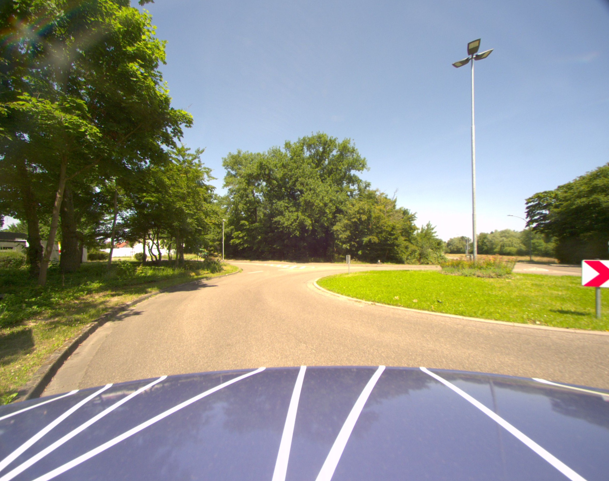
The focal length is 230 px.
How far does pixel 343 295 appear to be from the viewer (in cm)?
759

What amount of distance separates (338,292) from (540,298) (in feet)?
19.1

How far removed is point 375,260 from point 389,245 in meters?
2.45

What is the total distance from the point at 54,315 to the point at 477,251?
47.5ft

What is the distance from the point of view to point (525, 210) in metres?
35.6

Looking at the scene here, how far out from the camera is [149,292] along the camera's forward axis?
29.9 ft

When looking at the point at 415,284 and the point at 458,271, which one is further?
the point at 458,271

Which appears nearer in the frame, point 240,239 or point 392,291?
point 392,291

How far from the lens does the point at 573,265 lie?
2652 cm

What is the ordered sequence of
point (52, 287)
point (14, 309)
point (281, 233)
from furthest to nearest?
point (281, 233) > point (52, 287) > point (14, 309)

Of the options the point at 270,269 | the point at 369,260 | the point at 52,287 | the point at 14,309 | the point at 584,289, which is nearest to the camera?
the point at 584,289

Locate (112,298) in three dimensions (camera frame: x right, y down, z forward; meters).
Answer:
(-6.59, 1.99, 7.89)

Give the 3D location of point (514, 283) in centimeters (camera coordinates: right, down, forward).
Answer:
(764, 156, 844)

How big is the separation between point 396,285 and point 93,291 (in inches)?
457

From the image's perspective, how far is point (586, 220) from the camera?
27.1 m

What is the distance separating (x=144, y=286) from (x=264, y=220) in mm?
26737

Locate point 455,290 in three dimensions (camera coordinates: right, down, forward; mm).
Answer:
(5045, 1666, 7724)

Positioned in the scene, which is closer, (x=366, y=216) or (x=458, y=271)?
(x=458, y=271)

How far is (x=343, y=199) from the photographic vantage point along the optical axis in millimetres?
30986

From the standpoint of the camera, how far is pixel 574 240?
3035 cm

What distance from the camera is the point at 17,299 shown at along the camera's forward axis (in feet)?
20.5

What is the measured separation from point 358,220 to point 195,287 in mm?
21131

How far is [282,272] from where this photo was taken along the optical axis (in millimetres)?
17342
